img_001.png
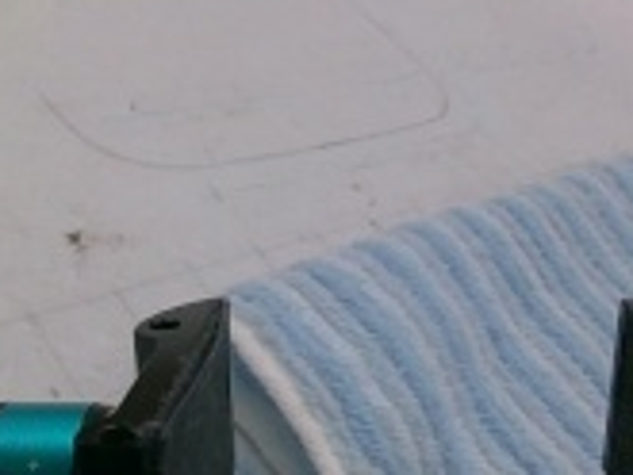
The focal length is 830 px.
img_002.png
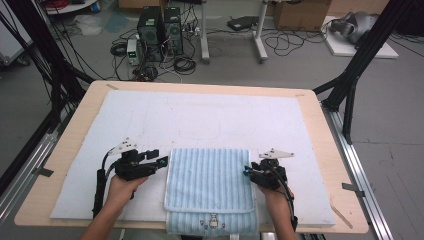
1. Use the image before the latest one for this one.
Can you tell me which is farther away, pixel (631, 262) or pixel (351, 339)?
Probably pixel (631, 262).
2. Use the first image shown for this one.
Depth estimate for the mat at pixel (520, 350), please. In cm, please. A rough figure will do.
Its depth is about 21 centimeters.
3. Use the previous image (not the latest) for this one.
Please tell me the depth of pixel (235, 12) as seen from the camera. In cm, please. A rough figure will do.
The depth is 30 centimeters.
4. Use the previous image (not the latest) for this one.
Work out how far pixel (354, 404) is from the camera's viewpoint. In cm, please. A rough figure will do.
Pixel (354, 404) sits about 17 centimeters away.
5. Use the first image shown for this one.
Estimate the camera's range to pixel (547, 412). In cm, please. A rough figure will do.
Depth: 19 centimeters.
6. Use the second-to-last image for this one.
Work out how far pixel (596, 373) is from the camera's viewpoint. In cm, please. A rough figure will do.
21 centimeters or so.
